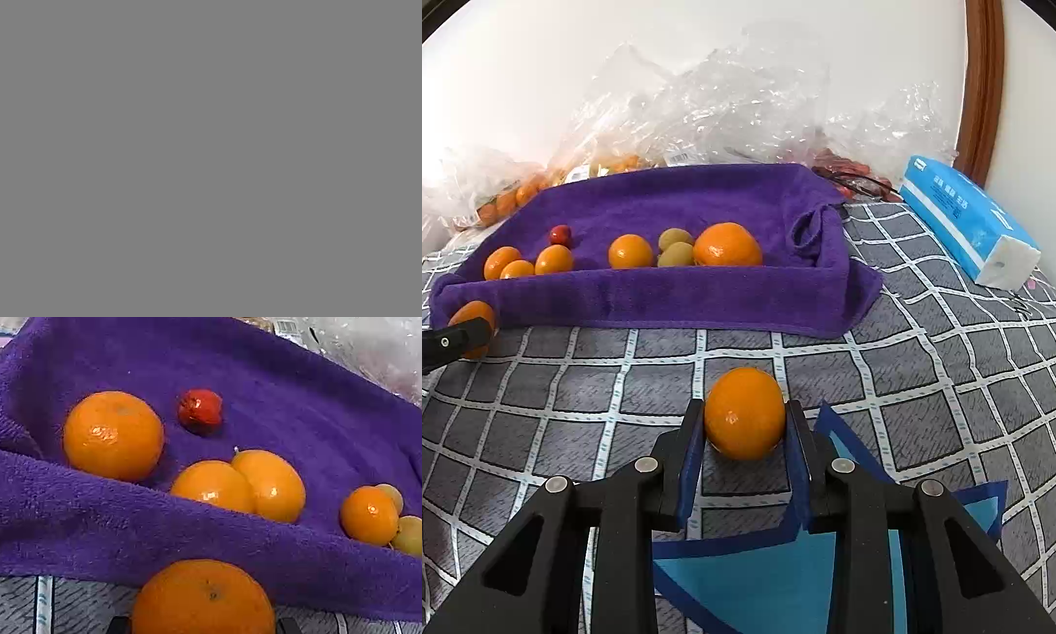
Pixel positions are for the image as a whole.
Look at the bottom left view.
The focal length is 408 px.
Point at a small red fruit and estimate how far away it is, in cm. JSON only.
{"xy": [200, 409], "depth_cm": 20.1}
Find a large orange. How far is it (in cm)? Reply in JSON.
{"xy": [113, 434], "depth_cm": 14.7}
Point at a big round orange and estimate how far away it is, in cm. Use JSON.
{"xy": [204, 628], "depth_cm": 10.1}
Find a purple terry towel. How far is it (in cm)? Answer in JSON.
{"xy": [12, 509], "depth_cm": 10.9}
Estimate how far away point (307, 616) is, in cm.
16.7
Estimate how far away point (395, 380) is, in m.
0.347
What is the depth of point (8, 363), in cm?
14.0
